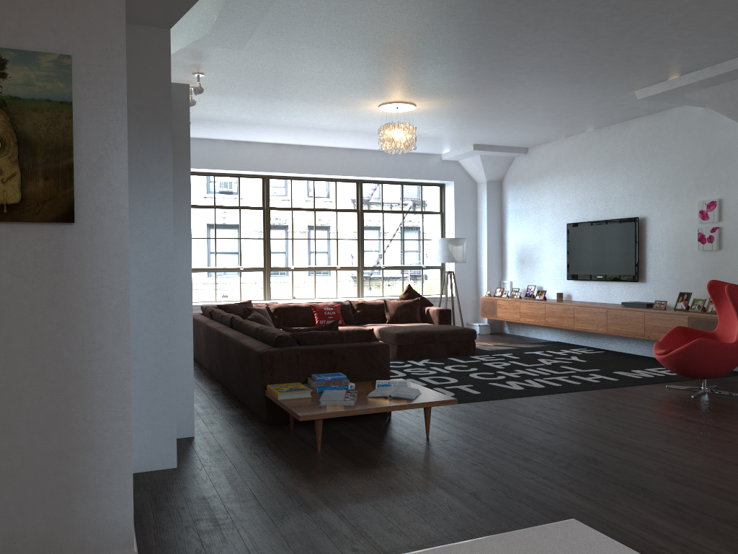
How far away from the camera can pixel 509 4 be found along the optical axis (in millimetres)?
4491

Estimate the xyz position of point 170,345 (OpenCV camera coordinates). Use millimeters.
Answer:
(-1152, 399, 3709)

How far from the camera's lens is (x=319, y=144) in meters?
9.67

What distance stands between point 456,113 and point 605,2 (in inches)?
131

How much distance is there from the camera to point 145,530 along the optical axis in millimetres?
2850

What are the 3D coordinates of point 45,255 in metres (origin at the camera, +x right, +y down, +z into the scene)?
(-1.17, -0.08, 2.30)

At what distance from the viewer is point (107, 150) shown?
7.81ft

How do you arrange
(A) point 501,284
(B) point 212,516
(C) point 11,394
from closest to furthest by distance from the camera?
(C) point 11,394 → (B) point 212,516 → (A) point 501,284

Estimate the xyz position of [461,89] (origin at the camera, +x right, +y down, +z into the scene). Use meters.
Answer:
(0.96, -1.96, 6.66)

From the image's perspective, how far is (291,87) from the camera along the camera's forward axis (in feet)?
21.5

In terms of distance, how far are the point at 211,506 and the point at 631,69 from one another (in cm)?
533

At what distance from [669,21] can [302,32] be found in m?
2.79

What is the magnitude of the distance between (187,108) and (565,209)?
6.45 m

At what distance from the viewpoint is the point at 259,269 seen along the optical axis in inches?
387

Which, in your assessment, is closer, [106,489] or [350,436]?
[106,489]

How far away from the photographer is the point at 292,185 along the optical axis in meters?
10.0

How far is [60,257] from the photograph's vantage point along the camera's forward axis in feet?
7.62

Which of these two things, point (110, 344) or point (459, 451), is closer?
point (110, 344)

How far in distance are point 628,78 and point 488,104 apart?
154cm

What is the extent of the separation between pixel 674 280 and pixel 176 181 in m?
5.95

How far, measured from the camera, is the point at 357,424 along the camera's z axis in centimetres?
470

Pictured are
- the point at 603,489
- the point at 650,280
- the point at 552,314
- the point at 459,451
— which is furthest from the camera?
the point at 552,314

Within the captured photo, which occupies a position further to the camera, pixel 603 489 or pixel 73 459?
pixel 603 489
